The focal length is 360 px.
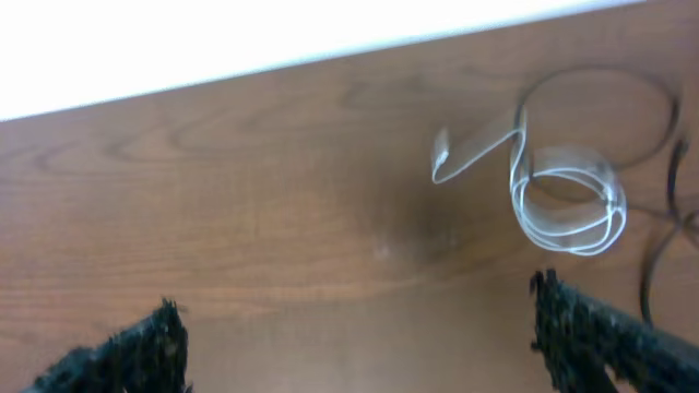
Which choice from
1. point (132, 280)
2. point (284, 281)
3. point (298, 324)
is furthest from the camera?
point (132, 280)

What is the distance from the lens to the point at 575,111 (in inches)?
16.47

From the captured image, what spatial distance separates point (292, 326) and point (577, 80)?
0.448 meters

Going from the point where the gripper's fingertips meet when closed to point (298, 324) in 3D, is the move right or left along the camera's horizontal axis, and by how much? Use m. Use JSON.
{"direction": "left", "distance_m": 0.046}

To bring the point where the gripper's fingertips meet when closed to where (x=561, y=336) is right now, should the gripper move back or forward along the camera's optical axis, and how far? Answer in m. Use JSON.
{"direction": "back", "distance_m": 0.018}

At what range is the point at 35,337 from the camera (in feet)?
1.217

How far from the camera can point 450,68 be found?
0.480 meters

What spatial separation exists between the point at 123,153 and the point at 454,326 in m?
0.473

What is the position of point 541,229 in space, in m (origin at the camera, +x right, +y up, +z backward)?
(0.196, -0.035, -0.354)

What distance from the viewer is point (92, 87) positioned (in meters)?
0.519

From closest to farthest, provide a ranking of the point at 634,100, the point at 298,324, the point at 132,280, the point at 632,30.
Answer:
1. the point at 298,324
2. the point at 132,280
3. the point at 634,100
4. the point at 632,30

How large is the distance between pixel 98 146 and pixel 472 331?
0.535 meters

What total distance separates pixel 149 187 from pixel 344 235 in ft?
0.870

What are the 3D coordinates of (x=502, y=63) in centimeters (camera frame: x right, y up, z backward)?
(21.0, 17.6, -47.2)

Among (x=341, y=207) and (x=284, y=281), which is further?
(x=341, y=207)

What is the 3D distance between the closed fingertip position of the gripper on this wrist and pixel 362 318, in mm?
256

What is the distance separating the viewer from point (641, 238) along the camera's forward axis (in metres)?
0.336

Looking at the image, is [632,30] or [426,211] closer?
[426,211]

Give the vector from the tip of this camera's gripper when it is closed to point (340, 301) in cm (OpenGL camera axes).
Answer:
(-0.6, -7.0, -25.2)

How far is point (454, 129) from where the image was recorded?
16.89 inches

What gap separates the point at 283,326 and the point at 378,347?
9.3 cm

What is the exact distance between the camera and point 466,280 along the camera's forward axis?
0.340 meters

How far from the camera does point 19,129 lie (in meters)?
0.542

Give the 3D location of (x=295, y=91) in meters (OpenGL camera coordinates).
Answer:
(-0.071, 0.146, -0.498)

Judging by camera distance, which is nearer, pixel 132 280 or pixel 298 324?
pixel 298 324

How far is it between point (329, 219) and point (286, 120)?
162 millimetres

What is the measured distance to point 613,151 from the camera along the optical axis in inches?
15.18
